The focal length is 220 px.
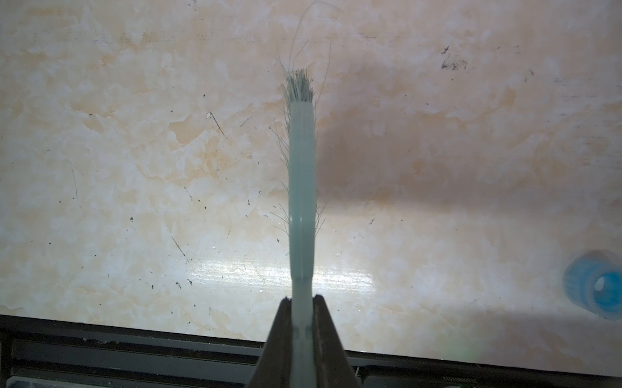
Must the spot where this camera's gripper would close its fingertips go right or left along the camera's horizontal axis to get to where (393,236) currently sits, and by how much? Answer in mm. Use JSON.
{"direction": "right", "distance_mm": 99}

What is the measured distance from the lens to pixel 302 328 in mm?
75

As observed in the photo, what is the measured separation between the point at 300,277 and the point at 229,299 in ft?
0.666

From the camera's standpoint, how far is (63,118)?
26.0 cm

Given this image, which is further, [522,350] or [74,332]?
[74,332]

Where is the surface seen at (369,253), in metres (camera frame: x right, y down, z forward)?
(0.073, 0.070, 0.235)

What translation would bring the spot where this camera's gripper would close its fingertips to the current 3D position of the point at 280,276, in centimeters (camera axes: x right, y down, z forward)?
(-2.3, 4.5, 14.6)

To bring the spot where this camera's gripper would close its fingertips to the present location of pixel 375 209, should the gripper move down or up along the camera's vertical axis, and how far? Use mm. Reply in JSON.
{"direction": "up", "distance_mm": 25}

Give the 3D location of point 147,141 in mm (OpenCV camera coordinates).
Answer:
(-178, -47, 252)

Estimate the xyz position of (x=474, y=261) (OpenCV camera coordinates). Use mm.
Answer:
(180, 76, 227)

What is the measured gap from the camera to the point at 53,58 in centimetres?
26.1

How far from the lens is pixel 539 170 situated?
223 mm

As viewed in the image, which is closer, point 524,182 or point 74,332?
point 524,182

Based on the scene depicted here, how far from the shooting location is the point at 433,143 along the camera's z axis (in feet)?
0.757

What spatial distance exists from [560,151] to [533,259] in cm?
10.7

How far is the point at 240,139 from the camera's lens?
245 mm

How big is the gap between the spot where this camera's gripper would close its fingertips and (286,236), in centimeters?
14.7

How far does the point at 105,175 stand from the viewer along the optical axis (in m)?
0.256

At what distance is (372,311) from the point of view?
0.234 meters

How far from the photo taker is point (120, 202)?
254 millimetres

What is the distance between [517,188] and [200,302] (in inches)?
14.13

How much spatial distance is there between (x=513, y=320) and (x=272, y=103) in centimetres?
33.2

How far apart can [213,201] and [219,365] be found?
0.171 meters

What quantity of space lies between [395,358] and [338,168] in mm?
201
